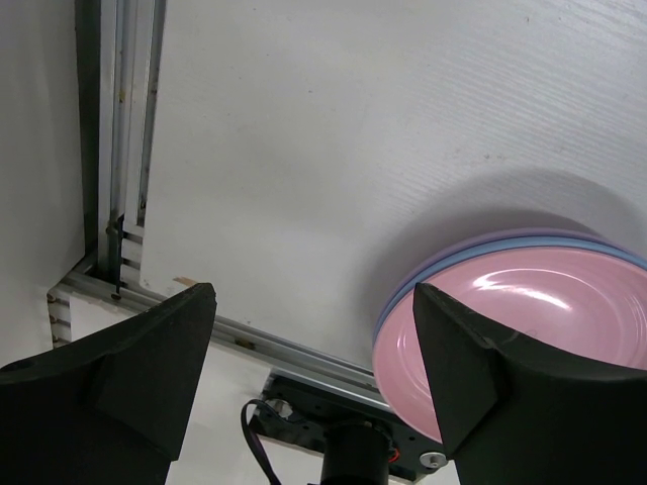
Along the gripper's pointing direction, the blue plate located at <533, 241> lies ahead of the fingertips by 6.0 centimetres.
The left/right displacement of the blue plate located at <533, 241> relative to the tool tip is 12.3 centimetres right.
To be in line with the pink plate located at <578, 300>, the fingertips should slide 17.5 centimetres right.
From where the picture was taken, the pink plate located at <578, 300> is about 26.2 centimetres away.
